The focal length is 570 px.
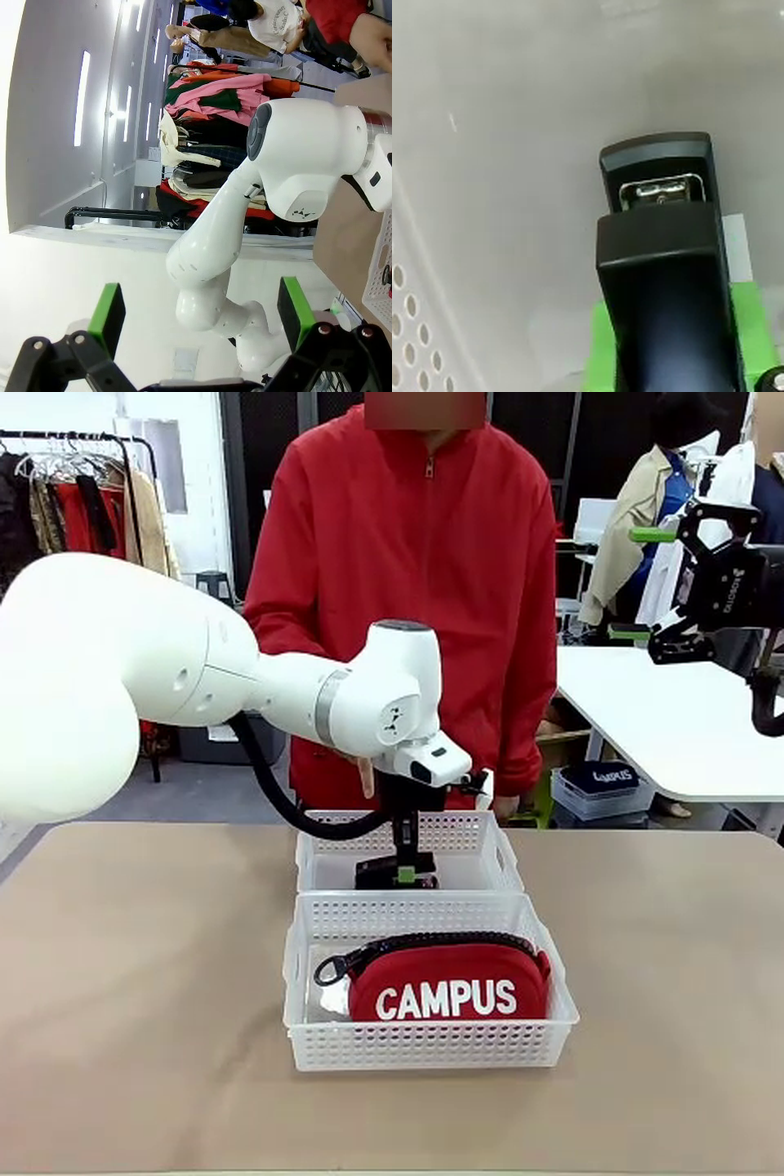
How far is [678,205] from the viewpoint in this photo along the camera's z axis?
0.121 m

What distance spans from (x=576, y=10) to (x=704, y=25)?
37 mm

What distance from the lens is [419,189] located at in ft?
0.613

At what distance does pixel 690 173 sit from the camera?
145 mm

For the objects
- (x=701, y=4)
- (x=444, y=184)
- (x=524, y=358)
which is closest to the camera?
(x=701, y=4)

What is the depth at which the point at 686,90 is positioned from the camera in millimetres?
160

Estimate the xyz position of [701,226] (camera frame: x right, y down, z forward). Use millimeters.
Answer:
(23, 6, 116)

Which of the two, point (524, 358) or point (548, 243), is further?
point (524, 358)

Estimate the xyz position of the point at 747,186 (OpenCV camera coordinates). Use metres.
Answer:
(0.048, -0.003, 0.168)

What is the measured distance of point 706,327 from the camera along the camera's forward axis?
0.391 feet

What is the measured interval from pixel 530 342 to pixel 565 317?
18 millimetres

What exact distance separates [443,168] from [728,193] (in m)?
0.091

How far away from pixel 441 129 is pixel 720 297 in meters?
0.105

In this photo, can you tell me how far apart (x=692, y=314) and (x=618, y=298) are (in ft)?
0.053

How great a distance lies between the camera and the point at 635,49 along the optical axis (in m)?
0.158

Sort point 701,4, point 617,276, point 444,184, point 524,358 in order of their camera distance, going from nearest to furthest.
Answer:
point 617,276 < point 701,4 < point 444,184 < point 524,358

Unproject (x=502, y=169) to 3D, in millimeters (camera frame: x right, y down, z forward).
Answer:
(-27, -8, 179)

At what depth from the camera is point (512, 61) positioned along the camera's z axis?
165 millimetres

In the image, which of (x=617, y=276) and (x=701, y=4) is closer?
(x=617, y=276)

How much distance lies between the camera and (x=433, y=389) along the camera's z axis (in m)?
0.194

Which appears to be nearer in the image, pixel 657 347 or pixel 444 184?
pixel 657 347

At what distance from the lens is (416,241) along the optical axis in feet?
0.638

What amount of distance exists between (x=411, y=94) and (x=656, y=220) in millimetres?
97
